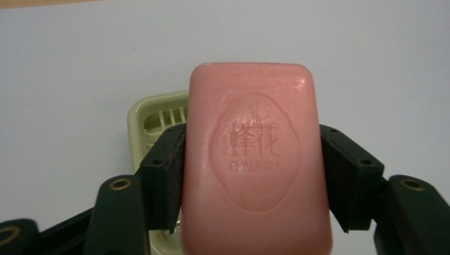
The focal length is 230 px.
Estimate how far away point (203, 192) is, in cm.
7.7
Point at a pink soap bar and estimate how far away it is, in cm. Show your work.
Position in the image: (255, 204)
Endpoints: (186, 158), (322, 158)
Size in pixels = 322 - 186 = 136 px
Actual size ≈ 4.8 cm
Depth = focal length · actual size / size in pixels = 230 · 4.8 / 136 = 8.1 cm
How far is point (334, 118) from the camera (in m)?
0.234
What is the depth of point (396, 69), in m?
0.278
